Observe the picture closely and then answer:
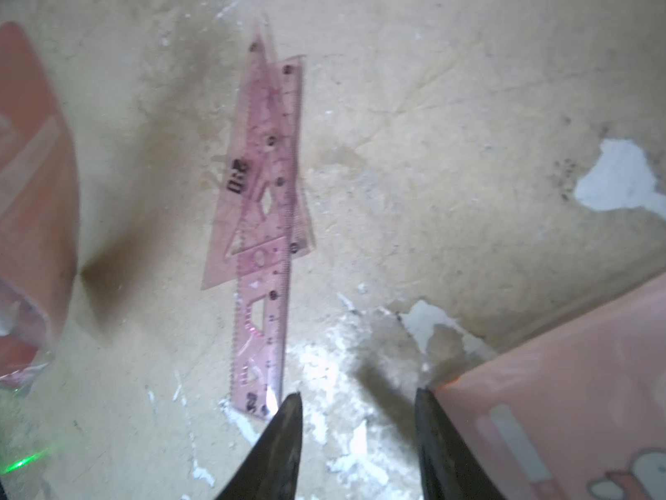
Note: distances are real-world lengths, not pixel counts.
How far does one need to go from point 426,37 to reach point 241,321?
0.469 feet

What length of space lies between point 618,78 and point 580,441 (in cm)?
10.2

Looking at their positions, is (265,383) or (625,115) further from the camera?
(265,383)

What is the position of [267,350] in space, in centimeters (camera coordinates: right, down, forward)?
(-3.1, 4.4, 13.7)

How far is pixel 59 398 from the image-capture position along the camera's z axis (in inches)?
8.98

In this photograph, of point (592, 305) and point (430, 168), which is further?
point (430, 168)

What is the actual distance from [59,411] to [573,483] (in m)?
0.32

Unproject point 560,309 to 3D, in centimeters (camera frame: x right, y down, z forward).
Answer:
(7.1, 1.7, 8.2)

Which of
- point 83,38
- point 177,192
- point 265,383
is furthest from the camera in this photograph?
point 83,38

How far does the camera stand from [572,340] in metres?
0.08

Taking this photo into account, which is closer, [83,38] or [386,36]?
[386,36]

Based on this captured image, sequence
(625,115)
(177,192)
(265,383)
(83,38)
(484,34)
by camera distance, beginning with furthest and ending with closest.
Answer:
1. (83,38)
2. (177,192)
3. (265,383)
4. (484,34)
5. (625,115)

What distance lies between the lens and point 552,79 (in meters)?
0.09

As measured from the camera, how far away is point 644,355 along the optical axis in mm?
71

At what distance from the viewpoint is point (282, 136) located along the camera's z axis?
0.14m

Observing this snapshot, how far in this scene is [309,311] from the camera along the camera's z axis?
0.415ft

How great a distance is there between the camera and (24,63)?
119mm

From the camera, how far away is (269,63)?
14.4 cm

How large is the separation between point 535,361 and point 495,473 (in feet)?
0.12

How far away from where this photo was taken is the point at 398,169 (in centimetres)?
11.0

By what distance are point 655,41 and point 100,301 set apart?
0.985 feet

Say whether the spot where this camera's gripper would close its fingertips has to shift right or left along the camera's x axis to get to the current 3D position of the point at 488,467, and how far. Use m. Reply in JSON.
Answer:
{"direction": "right", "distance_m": 0.042}

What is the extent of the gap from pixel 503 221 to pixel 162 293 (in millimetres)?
183

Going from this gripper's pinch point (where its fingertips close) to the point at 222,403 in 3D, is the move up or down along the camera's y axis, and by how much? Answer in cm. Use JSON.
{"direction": "down", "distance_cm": 2.3}

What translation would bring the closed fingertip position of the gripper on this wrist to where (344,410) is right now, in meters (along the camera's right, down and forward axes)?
(-0.004, 0.011, 0.021)

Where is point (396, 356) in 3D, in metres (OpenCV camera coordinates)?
(0.025, 0.038, 0.106)

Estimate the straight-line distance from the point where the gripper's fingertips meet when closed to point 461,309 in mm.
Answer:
48
